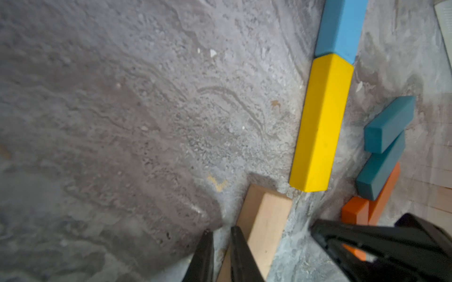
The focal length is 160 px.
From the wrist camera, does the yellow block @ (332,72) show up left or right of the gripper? Right, no doubt.
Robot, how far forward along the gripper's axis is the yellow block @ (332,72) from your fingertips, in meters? The yellow block @ (332,72): 0.05 meters.
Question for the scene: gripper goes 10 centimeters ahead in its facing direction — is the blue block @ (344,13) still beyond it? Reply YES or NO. NO
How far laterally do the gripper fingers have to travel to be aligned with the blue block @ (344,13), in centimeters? 8 centimeters to the right, more or less.
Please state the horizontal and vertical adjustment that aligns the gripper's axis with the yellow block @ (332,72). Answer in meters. You'd move 0.07 meters to the right and 0.08 meters up.
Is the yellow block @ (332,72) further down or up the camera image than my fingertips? In the camera image, the yellow block @ (332,72) appears further up.
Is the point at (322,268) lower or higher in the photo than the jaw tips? In the photo, the point at (322,268) appears lower than the jaw tips.
